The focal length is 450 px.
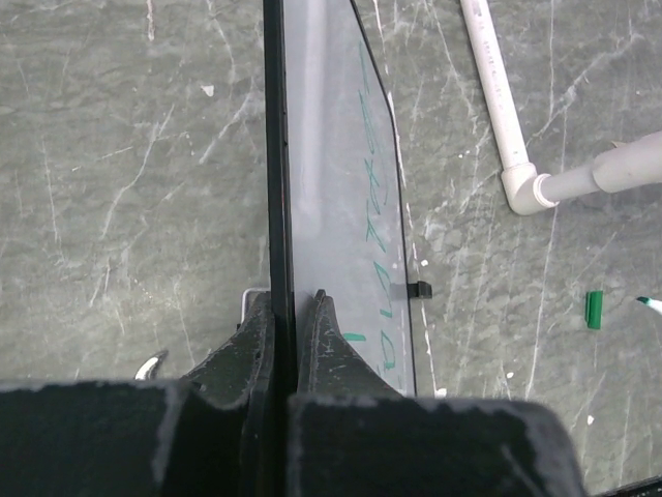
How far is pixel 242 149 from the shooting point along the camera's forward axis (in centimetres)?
40.4

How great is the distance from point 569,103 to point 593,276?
201 millimetres

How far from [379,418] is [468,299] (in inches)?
17.15

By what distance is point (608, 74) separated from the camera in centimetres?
54.5

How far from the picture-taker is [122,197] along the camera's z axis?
0.370 metres

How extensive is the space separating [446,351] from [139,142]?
340 mm

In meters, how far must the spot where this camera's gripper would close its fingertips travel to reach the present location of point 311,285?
0.011

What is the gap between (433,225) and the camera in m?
0.448

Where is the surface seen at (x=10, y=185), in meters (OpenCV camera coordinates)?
(-0.256, -0.050, 0.347)

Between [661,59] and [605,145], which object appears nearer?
[605,145]

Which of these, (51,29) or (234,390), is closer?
(234,390)

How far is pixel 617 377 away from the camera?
19.11 inches

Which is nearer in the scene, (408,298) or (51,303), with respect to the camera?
(51,303)

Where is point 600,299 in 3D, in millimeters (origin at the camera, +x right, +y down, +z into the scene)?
(288, 55, 482)

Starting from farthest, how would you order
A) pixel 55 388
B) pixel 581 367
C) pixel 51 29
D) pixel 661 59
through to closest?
pixel 661 59 > pixel 581 367 > pixel 51 29 > pixel 55 388

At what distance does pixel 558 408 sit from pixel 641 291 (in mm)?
175

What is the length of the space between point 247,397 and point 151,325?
326 millimetres

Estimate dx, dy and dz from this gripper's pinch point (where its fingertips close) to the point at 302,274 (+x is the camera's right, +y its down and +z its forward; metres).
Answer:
(0.002, -0.010, -0.015)

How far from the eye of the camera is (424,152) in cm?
45.7

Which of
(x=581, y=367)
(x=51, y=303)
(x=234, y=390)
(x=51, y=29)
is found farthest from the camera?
(x=581, y=367)

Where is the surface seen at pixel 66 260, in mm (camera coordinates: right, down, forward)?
(-213, 10, 351)

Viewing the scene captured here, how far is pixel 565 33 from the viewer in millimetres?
535

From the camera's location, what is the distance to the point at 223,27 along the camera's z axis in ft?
1.362

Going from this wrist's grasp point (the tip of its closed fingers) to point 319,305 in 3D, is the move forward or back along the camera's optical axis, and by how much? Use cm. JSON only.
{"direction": "back", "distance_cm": 2.3}

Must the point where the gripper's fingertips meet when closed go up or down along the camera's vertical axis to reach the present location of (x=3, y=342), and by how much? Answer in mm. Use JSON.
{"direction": "down", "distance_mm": 53}

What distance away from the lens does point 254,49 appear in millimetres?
420

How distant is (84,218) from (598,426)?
53.8 cm
